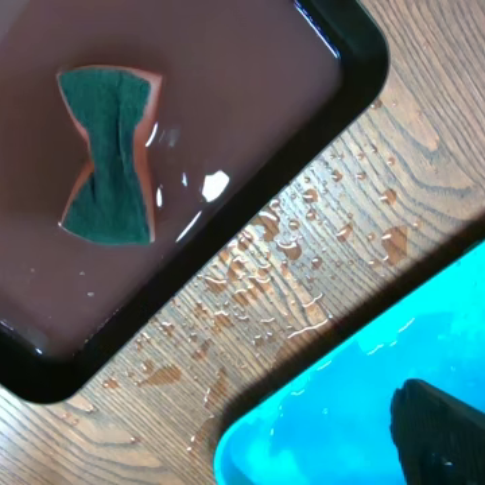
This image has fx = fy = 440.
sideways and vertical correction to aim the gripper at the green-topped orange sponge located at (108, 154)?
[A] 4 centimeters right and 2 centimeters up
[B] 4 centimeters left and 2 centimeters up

[B]

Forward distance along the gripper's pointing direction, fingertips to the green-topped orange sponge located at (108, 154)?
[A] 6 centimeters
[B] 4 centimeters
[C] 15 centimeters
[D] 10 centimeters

[C]

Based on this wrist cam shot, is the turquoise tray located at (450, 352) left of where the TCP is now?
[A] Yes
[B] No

[B]

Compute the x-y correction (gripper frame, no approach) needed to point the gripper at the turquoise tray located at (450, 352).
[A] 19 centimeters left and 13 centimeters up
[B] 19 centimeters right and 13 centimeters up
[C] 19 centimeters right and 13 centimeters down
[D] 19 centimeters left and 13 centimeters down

[C]

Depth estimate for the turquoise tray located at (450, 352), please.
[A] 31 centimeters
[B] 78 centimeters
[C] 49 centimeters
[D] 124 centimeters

[A]

